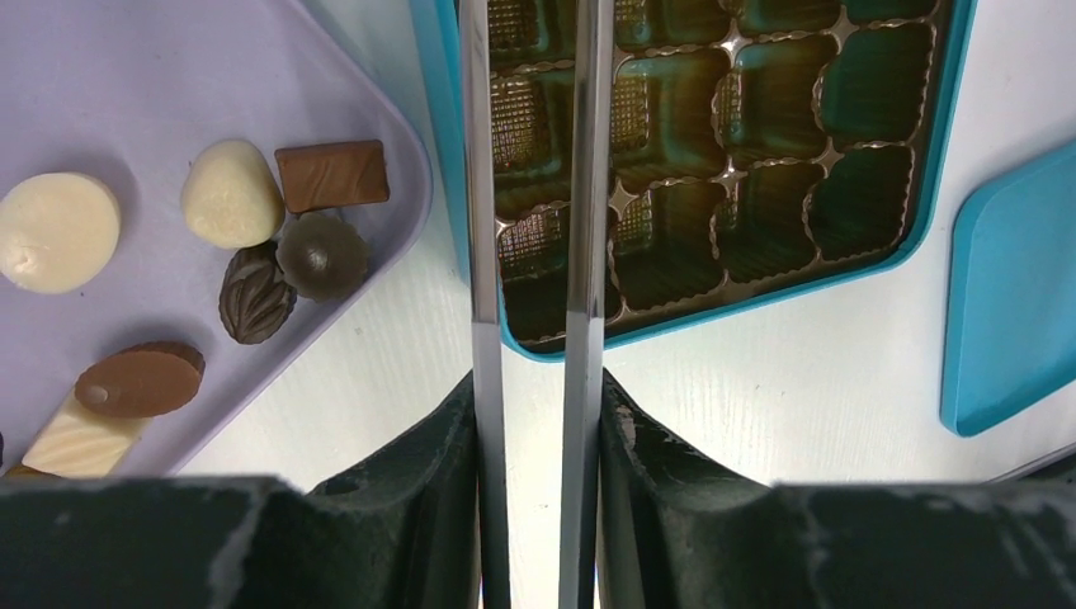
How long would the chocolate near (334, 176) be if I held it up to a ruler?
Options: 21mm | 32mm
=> 32mm
